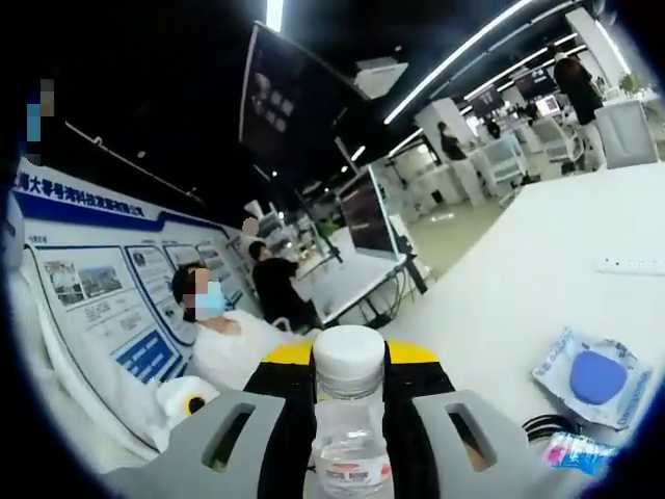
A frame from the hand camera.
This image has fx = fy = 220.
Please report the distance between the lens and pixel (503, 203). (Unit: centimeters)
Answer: Looks like 256.0 cm.
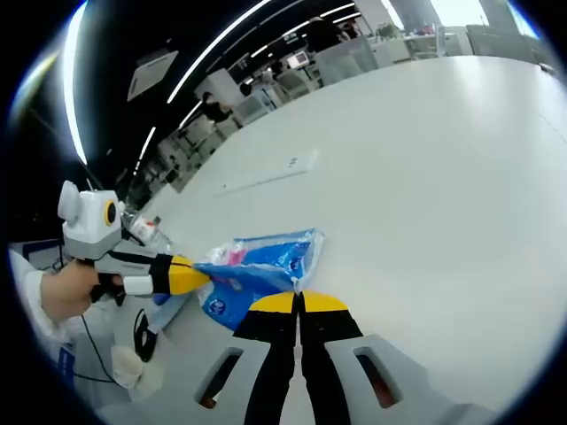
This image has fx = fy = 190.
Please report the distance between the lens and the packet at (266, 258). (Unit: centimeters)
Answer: Looks like 16.5 cm.
